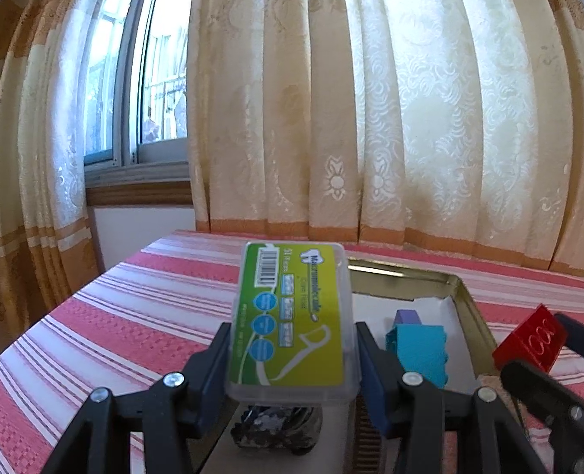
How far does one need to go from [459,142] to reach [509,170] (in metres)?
0.13

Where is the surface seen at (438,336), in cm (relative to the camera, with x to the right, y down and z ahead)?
(10.3, 6.7, 15.3)

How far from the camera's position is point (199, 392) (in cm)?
6.8

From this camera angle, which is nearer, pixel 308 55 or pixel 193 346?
pixel 193 346

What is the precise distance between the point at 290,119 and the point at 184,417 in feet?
1.52

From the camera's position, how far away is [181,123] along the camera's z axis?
2.223ft

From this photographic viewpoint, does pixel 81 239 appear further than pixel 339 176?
Yes

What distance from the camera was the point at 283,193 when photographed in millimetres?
494

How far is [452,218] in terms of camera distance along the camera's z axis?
440 millimetres

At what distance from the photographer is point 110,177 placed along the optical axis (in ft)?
2.13

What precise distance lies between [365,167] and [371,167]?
1.1cm

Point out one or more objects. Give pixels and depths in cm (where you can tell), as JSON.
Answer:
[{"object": "turquoise toothed plastic block", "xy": [420, 348], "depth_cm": 15.1}, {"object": "window", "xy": [136, 74]}, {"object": "small purple block", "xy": [407, 316], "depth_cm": 21.1}]

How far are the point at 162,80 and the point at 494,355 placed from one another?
0.92m

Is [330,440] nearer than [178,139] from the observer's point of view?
Yes

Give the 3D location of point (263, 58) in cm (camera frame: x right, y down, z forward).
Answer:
(-5.1, -32.0, 39.1)

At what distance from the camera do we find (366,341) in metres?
0.09

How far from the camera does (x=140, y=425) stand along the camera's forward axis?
2.22 inches

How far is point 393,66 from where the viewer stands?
35.8 centimetres
